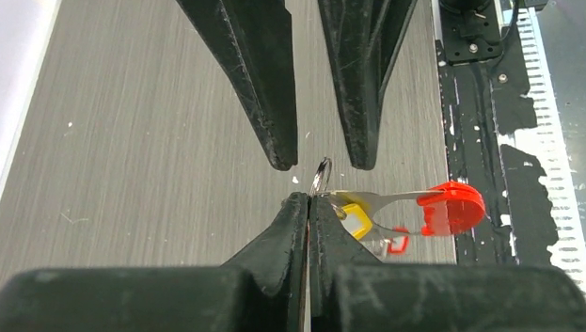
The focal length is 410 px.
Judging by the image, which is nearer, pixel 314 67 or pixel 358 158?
pixel 358 158

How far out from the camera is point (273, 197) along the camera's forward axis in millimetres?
537

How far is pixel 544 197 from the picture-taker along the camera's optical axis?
430mm

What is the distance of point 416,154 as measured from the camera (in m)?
0.495

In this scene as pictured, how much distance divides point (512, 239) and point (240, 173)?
0.345 m

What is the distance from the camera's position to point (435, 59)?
528mm

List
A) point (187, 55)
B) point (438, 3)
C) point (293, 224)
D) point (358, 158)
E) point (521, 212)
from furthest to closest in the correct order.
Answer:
point (187, 55), point (438, 3), point (521, 212), point (358, 158), point (293, 224)

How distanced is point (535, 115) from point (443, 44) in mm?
150

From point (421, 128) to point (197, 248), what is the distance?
1.087 feet

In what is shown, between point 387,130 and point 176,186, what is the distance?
305mm

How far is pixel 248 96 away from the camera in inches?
5.13

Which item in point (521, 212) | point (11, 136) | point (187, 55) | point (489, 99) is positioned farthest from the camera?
point (11, 136)

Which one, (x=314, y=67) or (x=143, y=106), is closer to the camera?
(x=314, y=67)

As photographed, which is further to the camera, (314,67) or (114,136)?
(114,136)

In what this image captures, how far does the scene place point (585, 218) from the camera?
16.22 inches

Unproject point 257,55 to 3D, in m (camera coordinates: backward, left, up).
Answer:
(-0.127, 0.011, 0.035)

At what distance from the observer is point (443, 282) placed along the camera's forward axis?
34mm

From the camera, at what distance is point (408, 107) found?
517 mm

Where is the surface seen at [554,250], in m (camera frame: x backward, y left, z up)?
(-0.412, -0.274, -0.089)

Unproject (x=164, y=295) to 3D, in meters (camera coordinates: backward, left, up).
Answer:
(-0.034, 0.010, -0.011)

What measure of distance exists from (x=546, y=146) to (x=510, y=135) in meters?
0.039

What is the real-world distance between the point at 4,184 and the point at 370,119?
76.9cm

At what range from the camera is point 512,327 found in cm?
3.1
